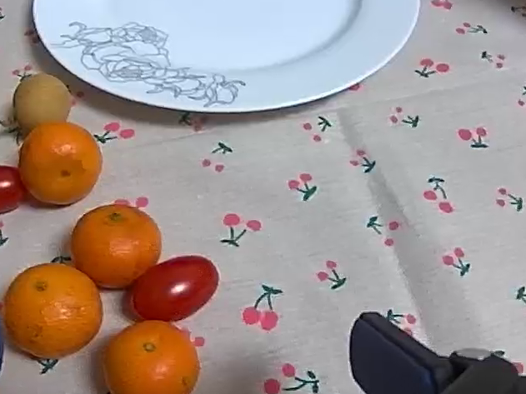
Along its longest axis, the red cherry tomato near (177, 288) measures 3.2cm.
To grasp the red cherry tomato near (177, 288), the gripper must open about 2.0cm.
